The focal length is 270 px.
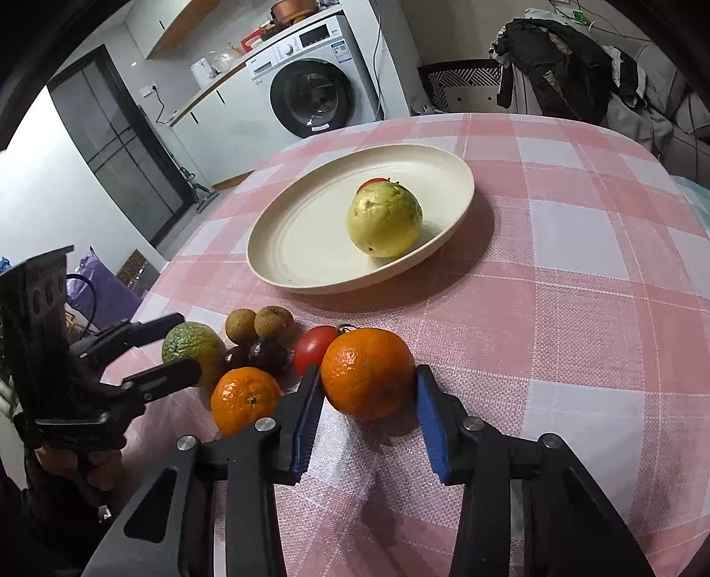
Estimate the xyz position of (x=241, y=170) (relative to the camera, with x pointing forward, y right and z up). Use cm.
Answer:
(185.3, -103.6, 112.9)

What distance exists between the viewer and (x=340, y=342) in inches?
4.38

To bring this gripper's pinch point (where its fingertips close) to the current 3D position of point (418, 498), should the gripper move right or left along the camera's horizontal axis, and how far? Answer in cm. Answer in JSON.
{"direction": "right", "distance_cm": 2.2}

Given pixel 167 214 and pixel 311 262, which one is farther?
pixel 167 214

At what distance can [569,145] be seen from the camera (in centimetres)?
21.9

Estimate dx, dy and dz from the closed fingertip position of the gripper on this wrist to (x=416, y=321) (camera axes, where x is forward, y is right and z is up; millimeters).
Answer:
(26, 27, 29)

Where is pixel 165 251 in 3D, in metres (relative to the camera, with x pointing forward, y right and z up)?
(1.825, -1.732, 0.479)

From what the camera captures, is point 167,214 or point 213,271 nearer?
point 213,271

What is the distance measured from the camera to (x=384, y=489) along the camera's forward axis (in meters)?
0.105

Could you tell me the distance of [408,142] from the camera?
314mm

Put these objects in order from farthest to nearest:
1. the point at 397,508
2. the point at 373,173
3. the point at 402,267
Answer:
the point at 373,173 → the point at 402,267 → the point at 397,508

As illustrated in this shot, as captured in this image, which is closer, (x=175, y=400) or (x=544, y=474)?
(x=544, y=474)

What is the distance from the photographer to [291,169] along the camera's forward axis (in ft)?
1.247

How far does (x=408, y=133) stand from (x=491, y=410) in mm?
371

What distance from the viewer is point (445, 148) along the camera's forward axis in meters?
0.275

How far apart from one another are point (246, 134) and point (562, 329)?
2.109 m

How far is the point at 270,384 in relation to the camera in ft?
0.422

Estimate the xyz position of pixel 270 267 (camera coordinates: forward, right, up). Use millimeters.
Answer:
(211, -79, 33)

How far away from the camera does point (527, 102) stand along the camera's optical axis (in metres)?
0.626

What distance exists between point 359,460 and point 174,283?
1.088 ft

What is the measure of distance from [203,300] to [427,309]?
0.736 feet

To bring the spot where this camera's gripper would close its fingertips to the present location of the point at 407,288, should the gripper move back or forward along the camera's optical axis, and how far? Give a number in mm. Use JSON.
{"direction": "forward", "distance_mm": 41}

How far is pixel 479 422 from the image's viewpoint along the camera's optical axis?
76mm

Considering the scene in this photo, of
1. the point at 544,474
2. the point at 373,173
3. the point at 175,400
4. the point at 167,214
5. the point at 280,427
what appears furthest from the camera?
the point at 167,214

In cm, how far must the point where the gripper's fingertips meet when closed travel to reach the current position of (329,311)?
6.6

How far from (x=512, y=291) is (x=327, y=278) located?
0.126 m

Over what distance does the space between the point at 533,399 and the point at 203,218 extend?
2.446 metres
